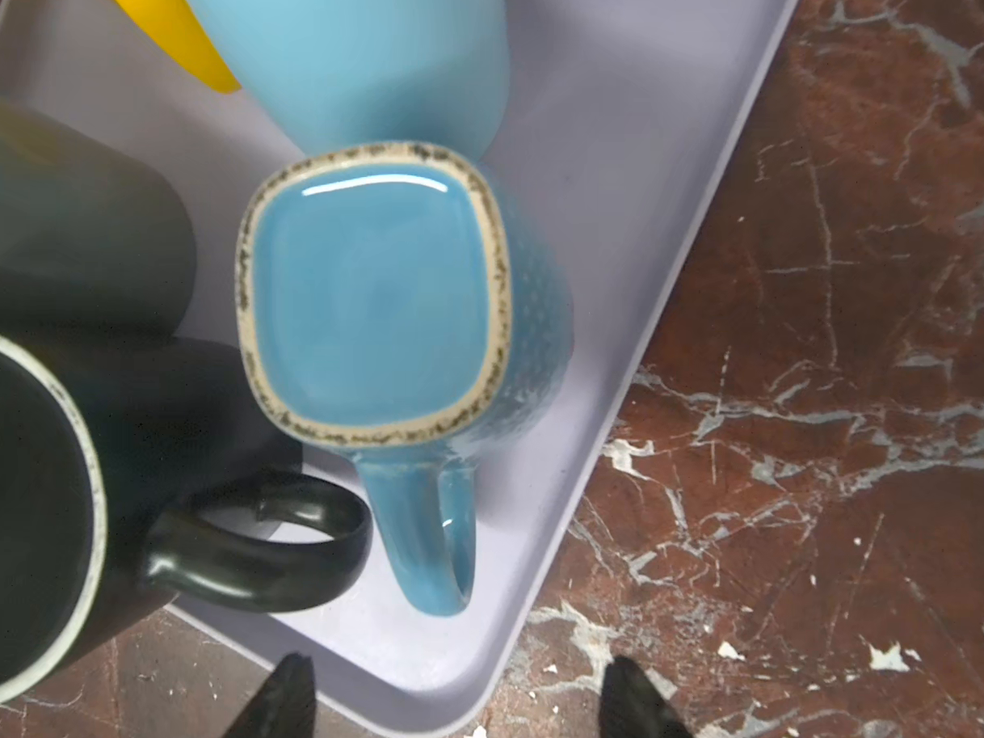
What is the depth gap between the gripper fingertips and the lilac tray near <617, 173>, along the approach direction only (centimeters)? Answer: 13.6cm
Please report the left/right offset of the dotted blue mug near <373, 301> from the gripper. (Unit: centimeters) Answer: left 1.2cm
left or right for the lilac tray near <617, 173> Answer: right
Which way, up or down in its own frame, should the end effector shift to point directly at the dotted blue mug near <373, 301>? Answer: up
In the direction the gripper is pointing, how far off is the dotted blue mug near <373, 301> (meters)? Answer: 0.027m
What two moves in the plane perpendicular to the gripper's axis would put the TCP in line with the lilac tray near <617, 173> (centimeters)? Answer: right 6.1cm / up 5.9cm
